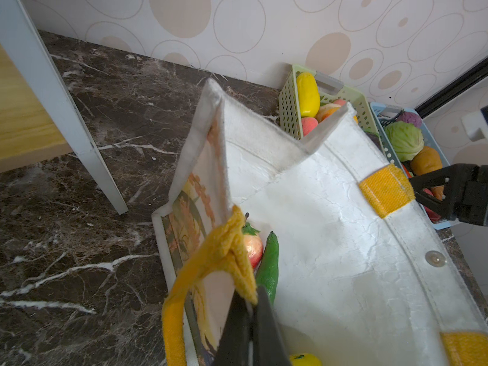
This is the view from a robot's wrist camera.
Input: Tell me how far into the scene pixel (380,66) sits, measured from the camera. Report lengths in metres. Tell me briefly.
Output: From the lens, pixel (380,66) is about 0.526 m away.
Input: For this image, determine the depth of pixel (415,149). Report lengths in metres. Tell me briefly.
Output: The camera is separated from pixel (415,149) by 0.486 m.
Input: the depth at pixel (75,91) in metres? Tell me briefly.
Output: Pixel (75,91) lies at roughly 0.336 m from the camera.
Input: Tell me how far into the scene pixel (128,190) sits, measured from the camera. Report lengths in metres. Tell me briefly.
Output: Along the camera's viewing axis, pixel (128,190) is 0.303 m out.
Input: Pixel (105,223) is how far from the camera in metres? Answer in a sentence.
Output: In this image, the depth of pixel (105,223) is roughly 0.277 m.
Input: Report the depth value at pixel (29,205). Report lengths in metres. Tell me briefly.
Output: From the lens, pixel (29,205) is about 0.257 m away.
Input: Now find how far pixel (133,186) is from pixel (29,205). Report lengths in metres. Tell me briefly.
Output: distance from pixel (29,205) to pixel (133,186) is roughly 0.114 m
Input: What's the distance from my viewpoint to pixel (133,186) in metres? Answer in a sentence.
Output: The distance between the camera and pixel (133,186) comes out to 0.308 m.
